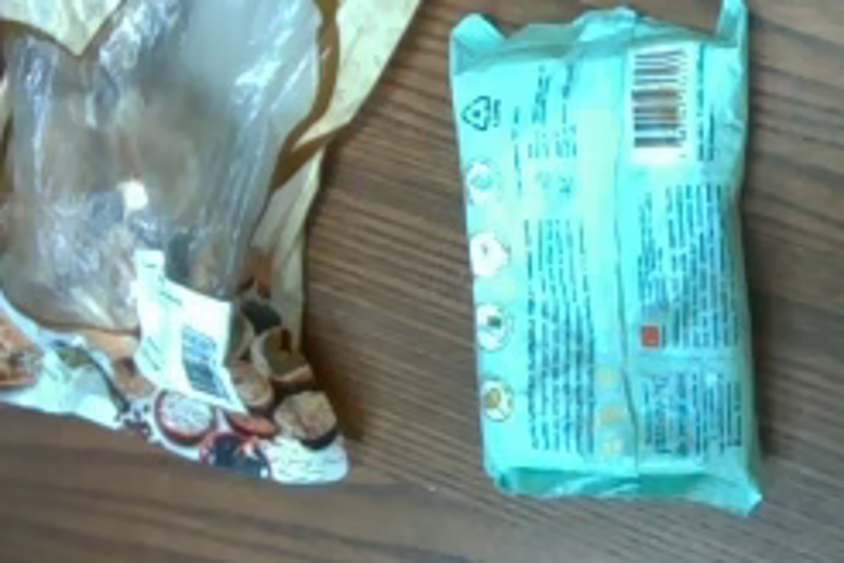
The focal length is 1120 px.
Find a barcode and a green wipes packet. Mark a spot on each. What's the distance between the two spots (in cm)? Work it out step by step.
Barcode: at (663, 63), depth ≈ 26.9 cm
Green wipes packet: at (602, 115), depth ≈ 27.2 cm
Difference across the image ≈ 1.9 cm
Depth difference = 27.2 − 26.9 = 0.3 cm
Distance = √(difference across the image² + depth difference²) = √(1.9² + 0.3²) = 1.9 cm
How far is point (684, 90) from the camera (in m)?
0.266
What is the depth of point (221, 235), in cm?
29.9
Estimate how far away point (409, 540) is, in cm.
34.3
